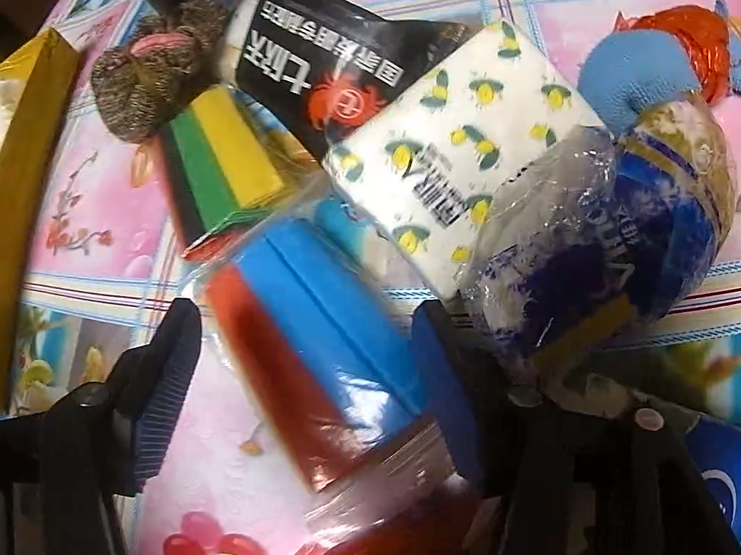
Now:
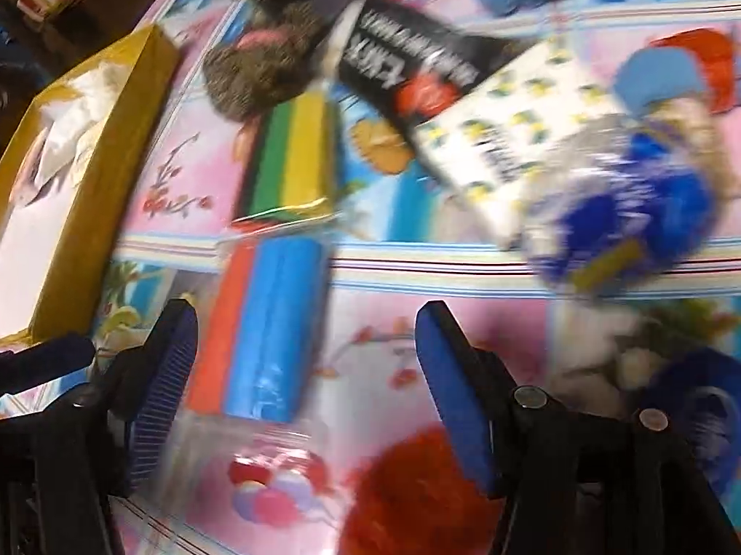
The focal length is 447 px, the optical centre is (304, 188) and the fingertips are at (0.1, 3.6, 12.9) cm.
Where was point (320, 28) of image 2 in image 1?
[224, 22]
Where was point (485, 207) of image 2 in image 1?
[419, 259]
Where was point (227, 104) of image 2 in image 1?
[127, 123]
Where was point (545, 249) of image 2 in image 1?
[501, 322]
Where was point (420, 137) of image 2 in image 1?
[333, 165]
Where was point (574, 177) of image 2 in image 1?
[540, 224]
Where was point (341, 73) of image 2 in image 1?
[240, 77]
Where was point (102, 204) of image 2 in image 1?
[4, 240]
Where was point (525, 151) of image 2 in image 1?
[469, 181]
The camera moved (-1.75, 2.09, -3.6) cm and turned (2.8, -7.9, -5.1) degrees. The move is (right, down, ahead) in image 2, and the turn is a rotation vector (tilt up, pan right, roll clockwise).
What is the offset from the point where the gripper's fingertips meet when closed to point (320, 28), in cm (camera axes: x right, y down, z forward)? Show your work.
Same point in image 1: (224, 22)
Lens distortion: too large to triangulate
Depth by eye ≈ 27.0 cm
Right of the camera ≈ 1.0 cm
Down from the camera ≈ -10.2 cm
From the fingertips = (right, down, depth) − fingertips = (1.0, -10.2, 27.0) − (0.1, 3.6, 12.9) = (0.9, -13.8, 14.1) cm
Between the fingers? no
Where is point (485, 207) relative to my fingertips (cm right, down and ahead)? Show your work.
Same point in image 1: (419, 259)
Lens distortion: small
Without the rotation = (419, 259) rotated by (-2.8, 7.9, 5.1) degrees = (481, 299)
Parallax in y = 299 − 207 = 92 px
Pixels from centre = 299 − 188 = 111 px
Depth = (focal length × move down − pixels from centre × move ahead) / parallax = (447 × 2.09 − 111 × (-3.6)) / 92 = (934.23 − (-399.6)) / 92 = 1333.83 / 92 = 14.5 cm
Right of the camera ≈ 6.2 cm
Down from the camera ≈ 0.7 cm
From the fingertips = (right, down, depth) − fingertips = (6.2, 0.7, 14.5) − (0.1, 3.6, 12.9) = (6.1, -2.9, 1.6) cm
Between the fingers? no
